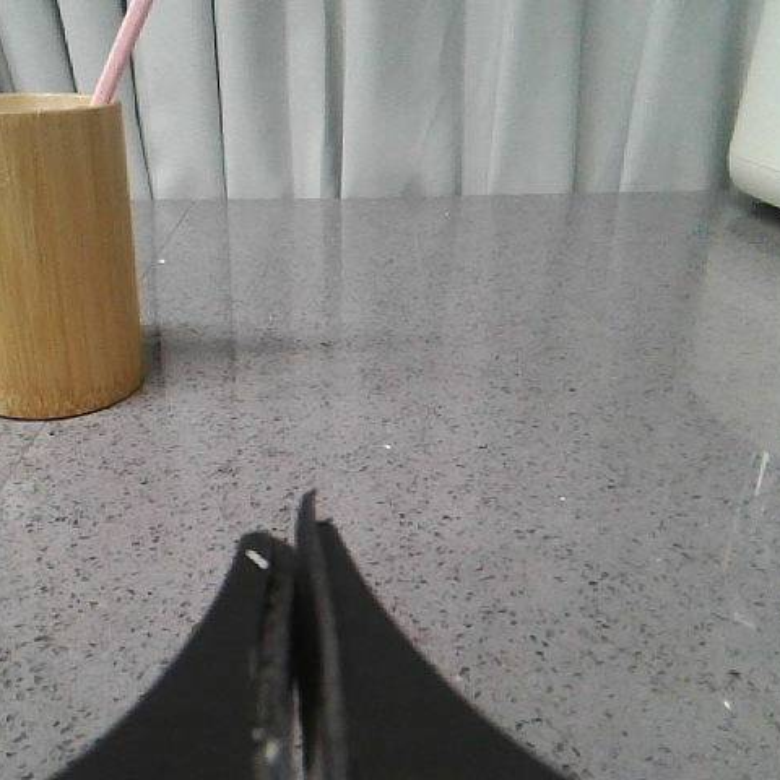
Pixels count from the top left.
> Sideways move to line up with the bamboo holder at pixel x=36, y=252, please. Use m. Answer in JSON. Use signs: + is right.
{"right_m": -0.102}
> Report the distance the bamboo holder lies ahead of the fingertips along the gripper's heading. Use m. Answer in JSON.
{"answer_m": 0.222}
